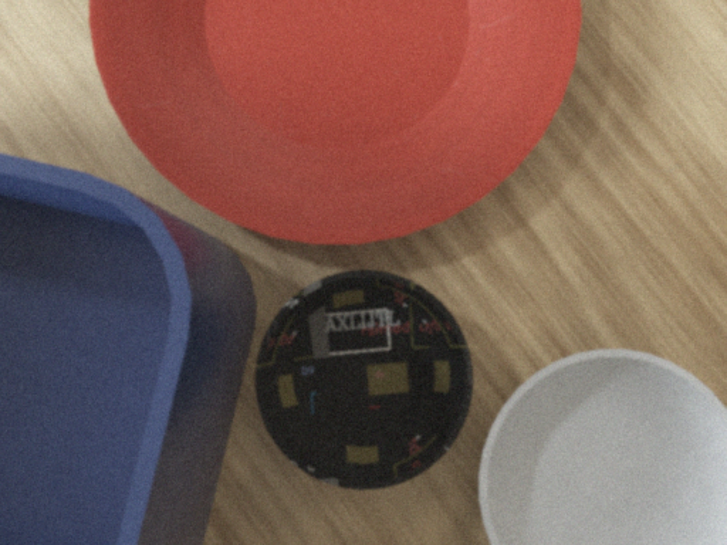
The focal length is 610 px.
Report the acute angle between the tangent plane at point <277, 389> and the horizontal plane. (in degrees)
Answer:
56
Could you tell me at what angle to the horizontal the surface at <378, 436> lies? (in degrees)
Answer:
43
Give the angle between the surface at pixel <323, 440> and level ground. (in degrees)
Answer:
48
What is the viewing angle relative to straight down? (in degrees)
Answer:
4
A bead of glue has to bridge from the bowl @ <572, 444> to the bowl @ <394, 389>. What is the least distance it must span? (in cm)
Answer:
1.1
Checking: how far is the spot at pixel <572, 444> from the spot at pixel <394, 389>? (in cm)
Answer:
8.2
